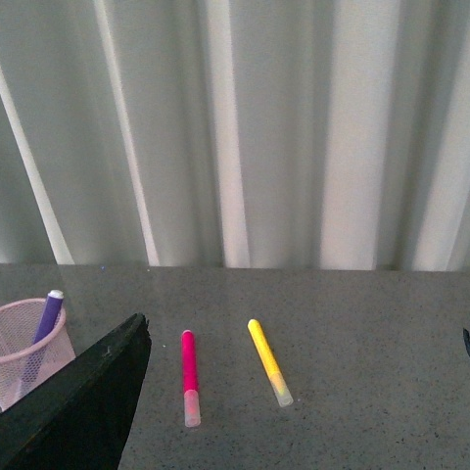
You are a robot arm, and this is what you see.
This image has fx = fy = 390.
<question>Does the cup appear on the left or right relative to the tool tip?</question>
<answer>left</answer>
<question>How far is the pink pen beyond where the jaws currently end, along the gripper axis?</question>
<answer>approximately 24.3 centimeters</answer>
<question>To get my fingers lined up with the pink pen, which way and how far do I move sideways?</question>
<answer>left: 10.3 centimeters</answer>
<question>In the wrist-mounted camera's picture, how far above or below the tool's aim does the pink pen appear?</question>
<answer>down: 28.6 centimeters</answer>
